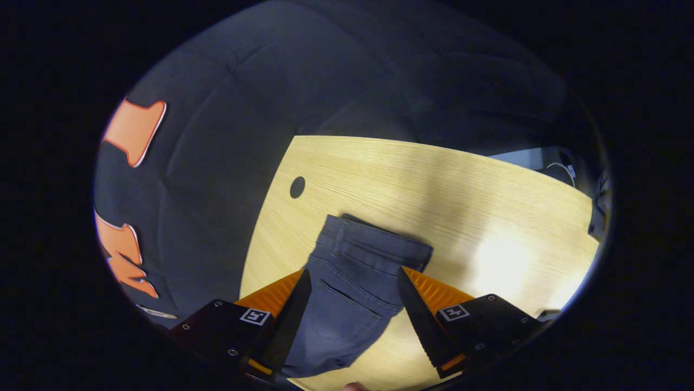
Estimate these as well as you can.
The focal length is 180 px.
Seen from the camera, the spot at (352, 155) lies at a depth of 32.4cm.
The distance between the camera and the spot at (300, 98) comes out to 40.4cm.
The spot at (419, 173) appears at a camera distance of 23.2cm.
